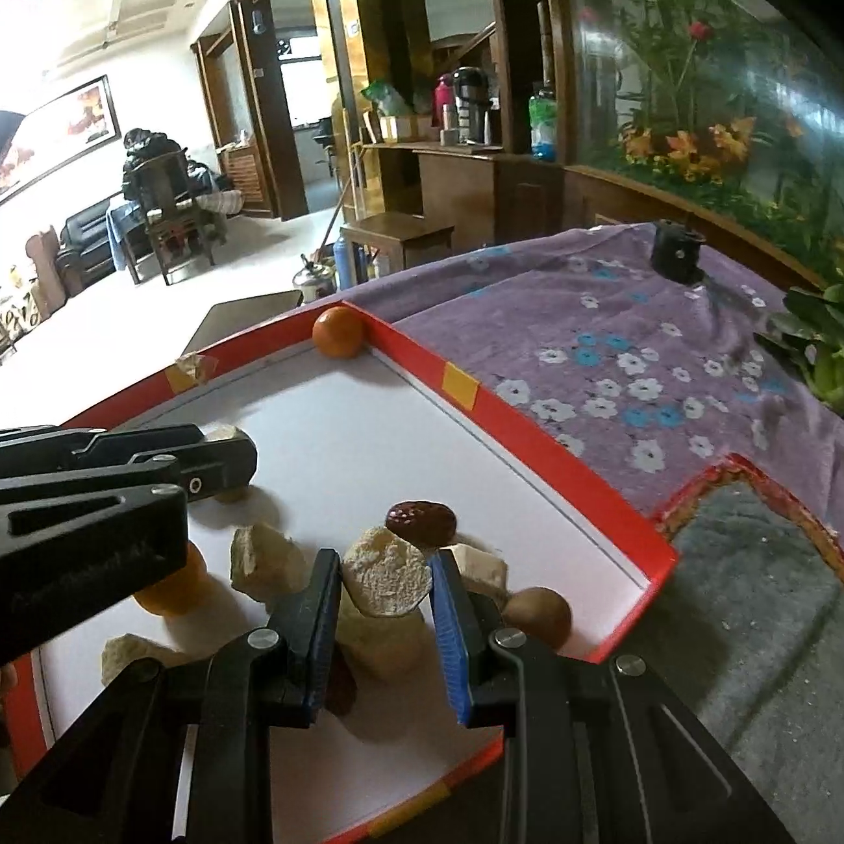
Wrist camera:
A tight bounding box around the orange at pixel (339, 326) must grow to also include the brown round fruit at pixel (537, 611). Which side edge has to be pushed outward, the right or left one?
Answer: Right
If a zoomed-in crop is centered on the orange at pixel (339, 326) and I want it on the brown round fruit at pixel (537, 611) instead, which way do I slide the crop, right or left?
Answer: Right
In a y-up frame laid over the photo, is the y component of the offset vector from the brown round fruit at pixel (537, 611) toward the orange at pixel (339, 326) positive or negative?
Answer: Positive
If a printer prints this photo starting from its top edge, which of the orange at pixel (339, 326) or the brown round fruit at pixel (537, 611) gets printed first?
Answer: The orange
